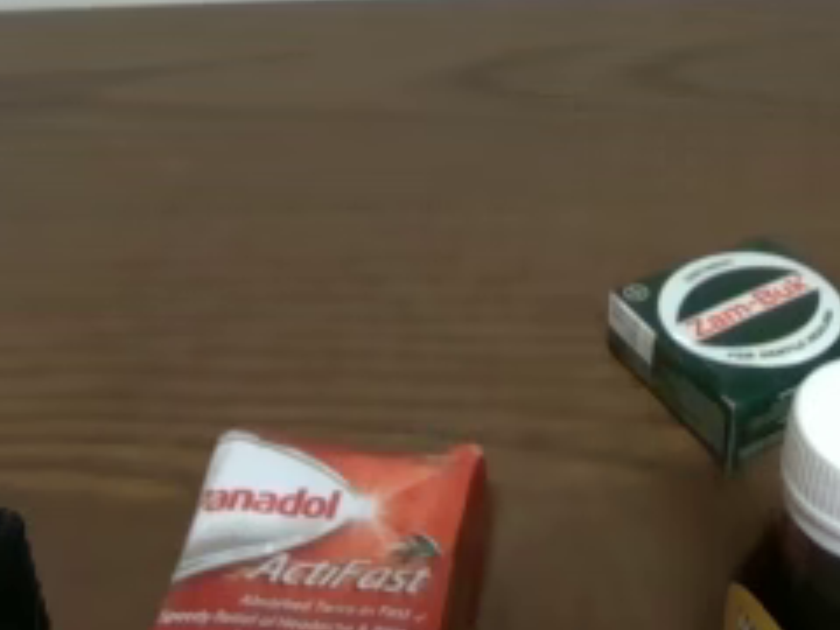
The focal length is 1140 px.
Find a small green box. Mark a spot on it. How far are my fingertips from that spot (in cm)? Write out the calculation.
Where the fingertips would meet: pixel (536, 562), depth ≈ 9.5 cm
Small green box: pixel (729, 327), depth ≈ 34.0 cm
Ahead = object depth - fingertip depth = 34.0 - 9.5 = 24.5 cm
Right of the fingertips ≈ 5.5 cm
Down from the fingertips ≈ 1.6 cm
Distance = sqrt(ahead^2 + right^2 + down^2) = sqrt(24.5^2 + 5.5^2 + 1.6^2) = 25.2 cm
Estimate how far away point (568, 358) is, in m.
0.37
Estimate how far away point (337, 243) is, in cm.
43.3
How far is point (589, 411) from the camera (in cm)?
35.1
